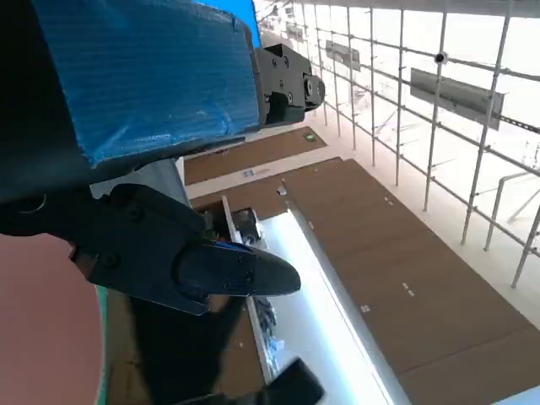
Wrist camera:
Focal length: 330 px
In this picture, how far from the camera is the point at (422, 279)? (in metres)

2.34 metres

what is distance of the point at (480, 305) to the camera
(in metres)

2.13 metres

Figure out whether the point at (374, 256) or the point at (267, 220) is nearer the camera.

the point at (374, 256)

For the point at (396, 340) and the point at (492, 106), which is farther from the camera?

the point at (492, 106)

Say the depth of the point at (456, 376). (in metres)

1.82 metres

